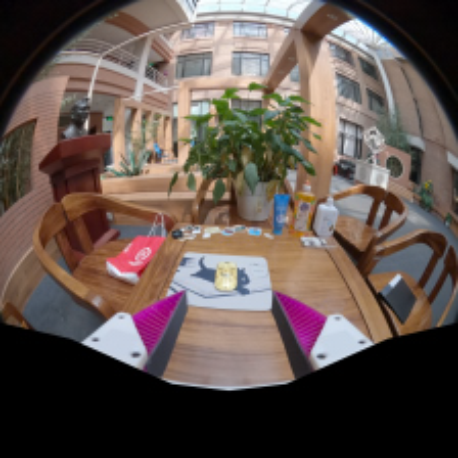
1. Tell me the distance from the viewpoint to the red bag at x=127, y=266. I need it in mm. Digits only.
653
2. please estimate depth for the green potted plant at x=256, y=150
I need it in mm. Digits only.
1083
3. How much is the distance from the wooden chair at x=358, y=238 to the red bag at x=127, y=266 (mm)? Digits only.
1370
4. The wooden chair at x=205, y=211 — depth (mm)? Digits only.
1496
